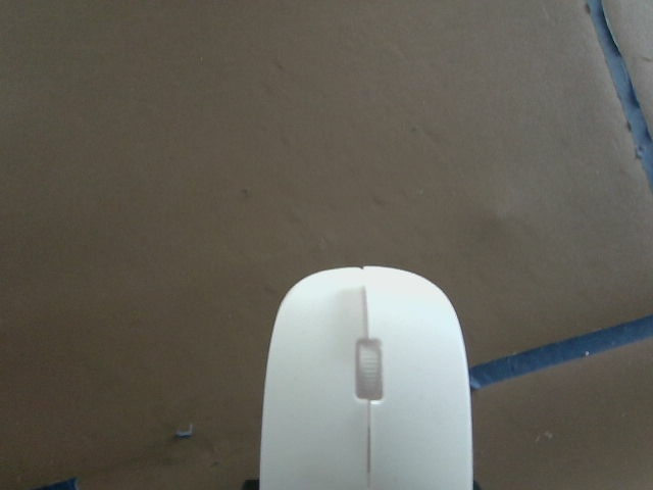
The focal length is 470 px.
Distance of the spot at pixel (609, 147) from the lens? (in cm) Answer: 25.0 centimeters.
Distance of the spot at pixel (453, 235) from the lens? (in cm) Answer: 23.9 centimeters.
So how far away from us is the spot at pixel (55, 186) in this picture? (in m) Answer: 0.237 meters.
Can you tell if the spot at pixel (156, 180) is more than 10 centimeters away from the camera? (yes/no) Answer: Yes.
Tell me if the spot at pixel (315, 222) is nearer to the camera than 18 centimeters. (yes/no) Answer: No.
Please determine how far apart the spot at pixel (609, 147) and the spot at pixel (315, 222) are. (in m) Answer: 0.160 meters.
